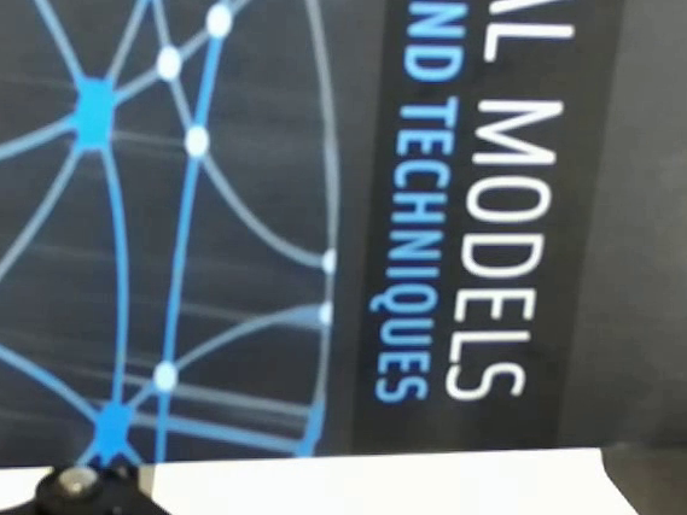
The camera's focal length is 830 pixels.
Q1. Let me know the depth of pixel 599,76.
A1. 4.4 in.

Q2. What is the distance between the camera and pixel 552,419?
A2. 4.9 in.

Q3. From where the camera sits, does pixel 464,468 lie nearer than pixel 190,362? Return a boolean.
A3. False

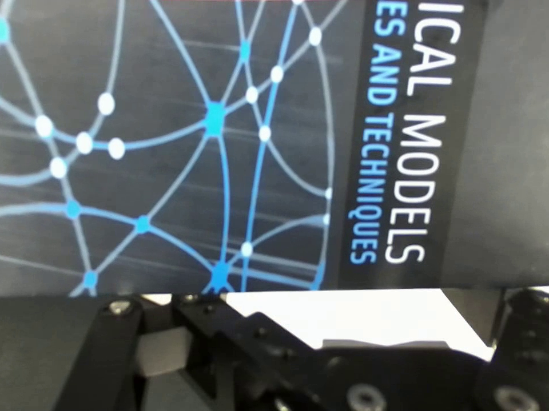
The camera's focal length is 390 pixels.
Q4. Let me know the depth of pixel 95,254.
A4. 4.1 in.

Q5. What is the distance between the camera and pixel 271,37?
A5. 3.6 in.

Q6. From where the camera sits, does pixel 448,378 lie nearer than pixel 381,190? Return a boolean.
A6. True

